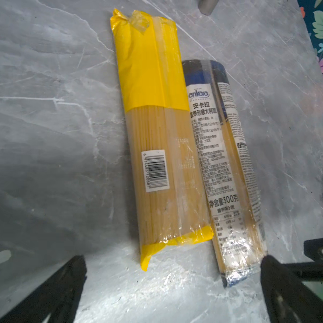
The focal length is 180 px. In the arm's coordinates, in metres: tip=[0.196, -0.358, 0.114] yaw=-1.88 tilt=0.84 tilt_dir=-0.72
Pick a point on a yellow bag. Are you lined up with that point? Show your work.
Yellow bag: at (158, 145)
Spot straight below the gripper: (130, 244)
Error right in the image ≈ 0.016 m
Error up in the image ≈ 0.091 m
Image right, in the arm's axes = (cos(yaw), sin(yaw)) = (cos(-1.88), sin(-1.88)) = (-0.304, -0.953)
Image up, in the arm's axes = (-sin(yaw), cos(yaw)) = (0.953, -0.304)
Move = error right × image right + error up × image up = 0.016 × (-0.304, -0.953) + 0.091 × (0.953, -0.304) = (0.082, -0.043) m
Goal = tip + move = (0.196, -0.358) + (0.082, -0.043) = (0.278, -0.401) m
Length of the move = √(0.082² + (-0.043)²) = 0.093 m
Lined up (within 0.02 m)? 0.093 ≥ 0.02, so no
